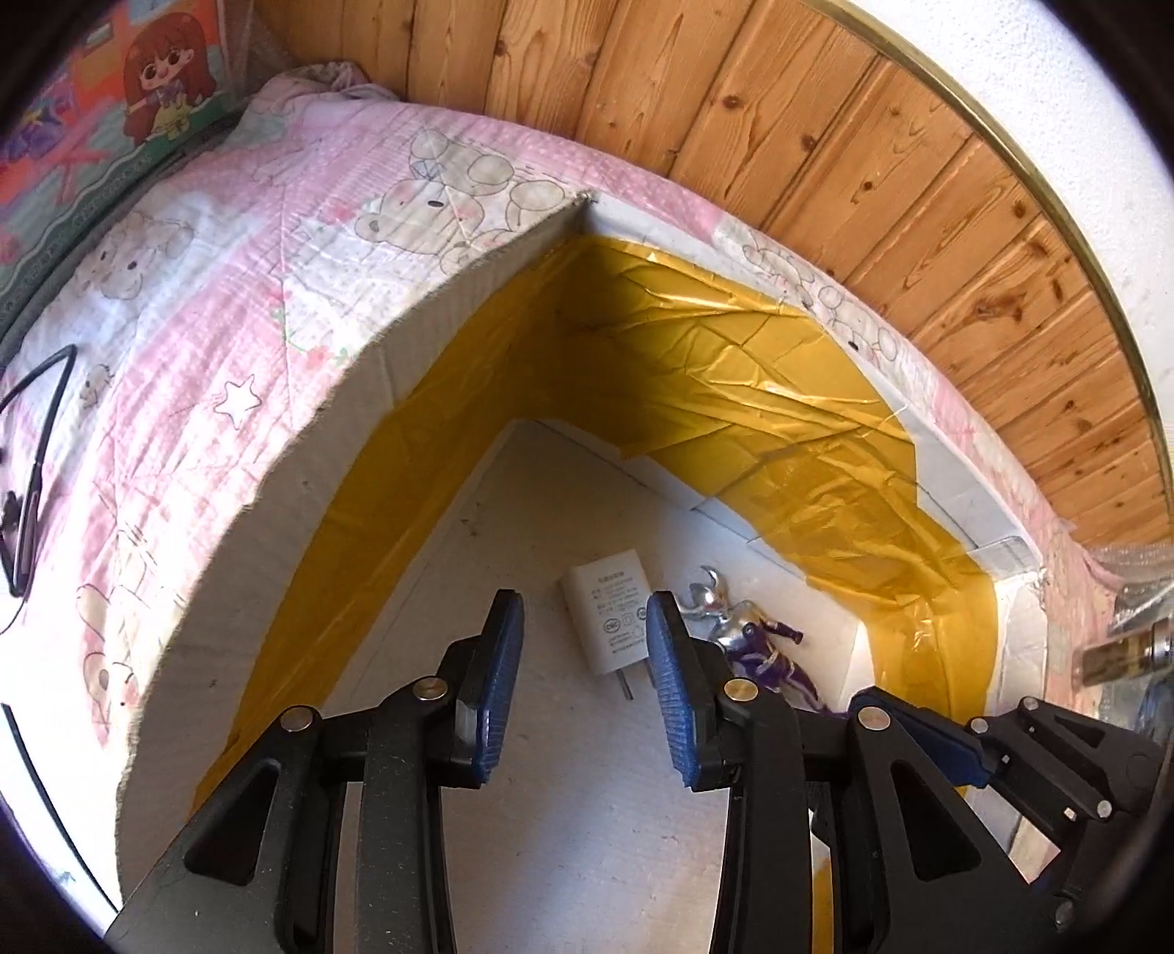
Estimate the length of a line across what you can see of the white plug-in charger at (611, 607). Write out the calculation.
Physical size ≈ 4.2 cm
Opposite edges: (596, 560), (631, 665)
Apparent size = √((631 - 596)² + (665 - 560)²) = 111 px
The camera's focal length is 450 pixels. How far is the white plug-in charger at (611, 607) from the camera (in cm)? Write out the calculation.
Depth = focal length · physical size / apparent size = 450 · 4.2 / 111 = 17.0 cm
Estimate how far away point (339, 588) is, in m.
0.10
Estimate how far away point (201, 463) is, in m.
0.16
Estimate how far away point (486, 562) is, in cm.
17.8
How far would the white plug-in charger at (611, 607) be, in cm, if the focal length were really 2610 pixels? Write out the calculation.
Depth = focal length · physical size / apparent size = 2610 · 4.2 / 111 = 98.8 cm
